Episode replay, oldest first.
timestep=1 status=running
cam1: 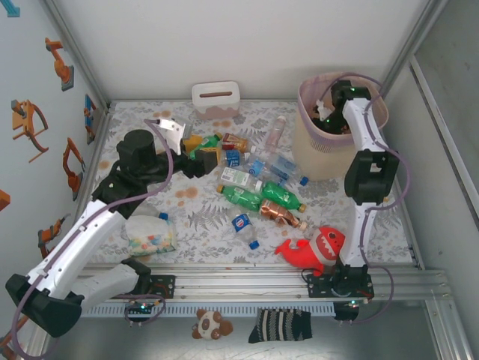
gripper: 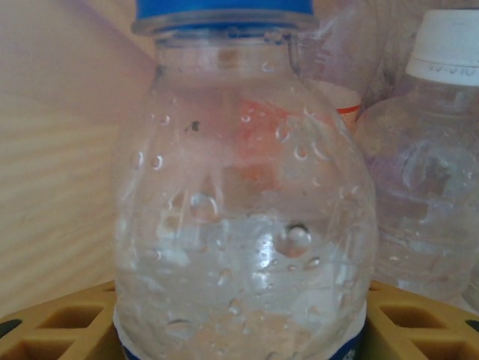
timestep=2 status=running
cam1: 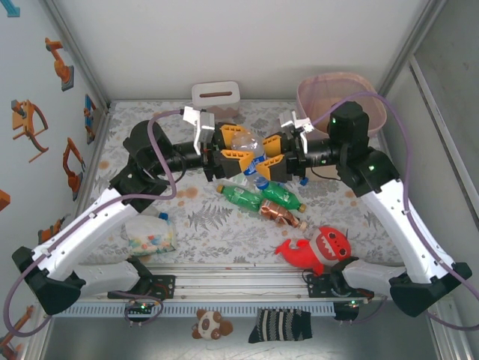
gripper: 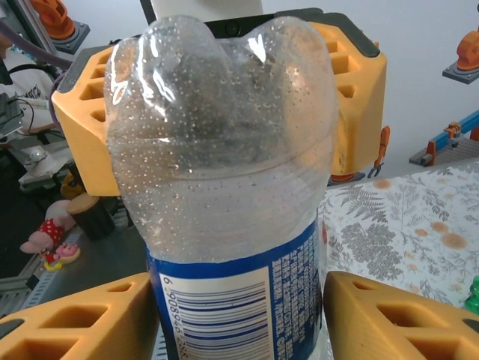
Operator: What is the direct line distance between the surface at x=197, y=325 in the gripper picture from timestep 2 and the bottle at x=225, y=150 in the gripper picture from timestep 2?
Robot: 0.043 m
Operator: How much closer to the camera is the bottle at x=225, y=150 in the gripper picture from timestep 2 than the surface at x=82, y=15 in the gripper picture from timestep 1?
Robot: 0.095 m
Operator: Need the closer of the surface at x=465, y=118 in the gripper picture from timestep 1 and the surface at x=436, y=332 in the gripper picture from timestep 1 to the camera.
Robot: The surface at x=436, y=332 in the gripper picture from timestep 1
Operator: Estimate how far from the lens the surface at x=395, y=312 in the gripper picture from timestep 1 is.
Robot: 0.072 m
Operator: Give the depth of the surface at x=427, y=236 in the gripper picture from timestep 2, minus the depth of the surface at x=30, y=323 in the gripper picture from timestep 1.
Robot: 0.525 m
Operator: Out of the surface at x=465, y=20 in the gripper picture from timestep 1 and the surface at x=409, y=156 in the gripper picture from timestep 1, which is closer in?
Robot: The surface at x=465, y=20 in the gripper picture from timestep 1
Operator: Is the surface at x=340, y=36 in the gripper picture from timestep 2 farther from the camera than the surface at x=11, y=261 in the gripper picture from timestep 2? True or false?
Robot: False
